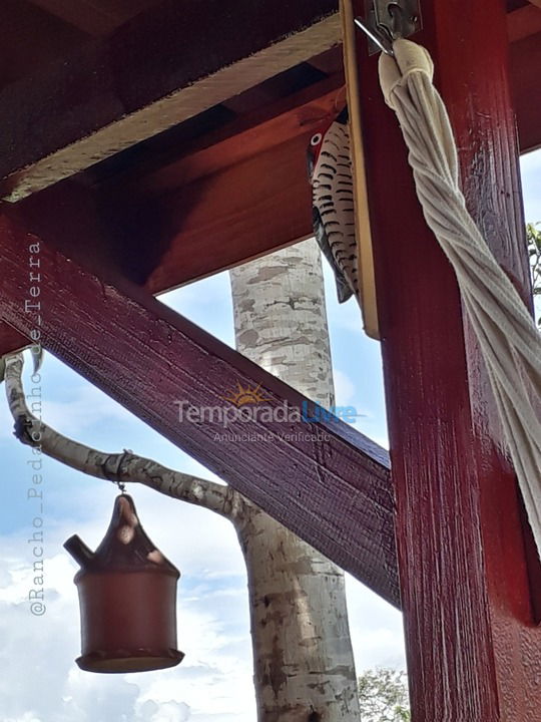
**Question:** How far off is the tree trunk seen at [266, 546] from the hanging hammock rope seen at [472, 268]?
**Answer:** 2.07 metres.

**Question:** For this image, determine the depth of the surface at [322, 456].
**Answer:** 2.41 metres.

**Question:** Guess how far the hanging hammock rope seen at [472, 268] is from the lens.
**Answer:** 2.02 metres.

**Question:** What's the as-the-crow-flies distance from the surface at [472, 484] to the surface at [41, 31]?
**Answer:** 1.28 metres.

**Question:** does the camera sit more than 2.4 metres from the tree trunk
Yes or no?
**Answer:** Yes.

**Question:** Pick the farther one: the surface at [472, 484] or the surface at [275, 7].
**Answer:** The surface at [275, 7].

**Question:** Give the depth of the surface at [41, 31] relative to the camera.
**Answer:** 3.02 metres.

